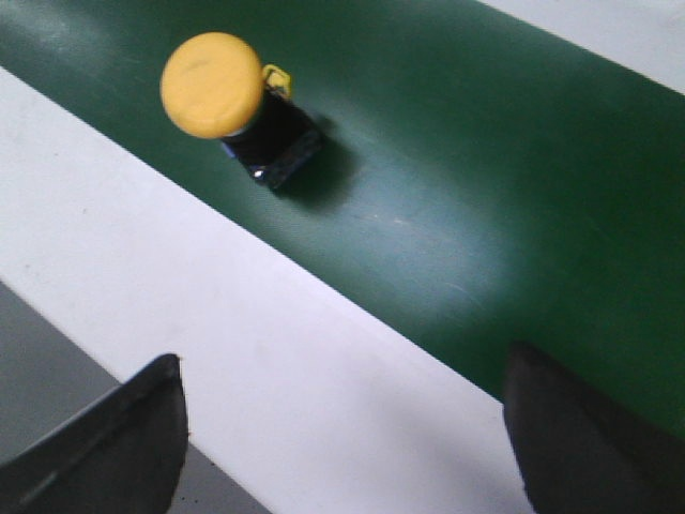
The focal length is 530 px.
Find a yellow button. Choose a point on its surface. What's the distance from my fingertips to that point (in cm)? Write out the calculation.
Where the fingertips would meet: at (352, 389), depth ≈ 11.7 cm
Yellow button: at (212, 82), depth ≈ 18.7 cm
Forward = object depth - fingertip depth = 18.7 - 11.7 = 7.0 cm
Right of the fingertips ≈ -4.8 cm
Down from the fingertips ≈ -8.9 cm
Total distance = √(forward² + right² + down²) = √(7.0² + (-4.8)² + (-8.9)²) = 12.3 cm
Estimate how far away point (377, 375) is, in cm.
29.9
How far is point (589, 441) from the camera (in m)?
0.080
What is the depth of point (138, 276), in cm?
34.3
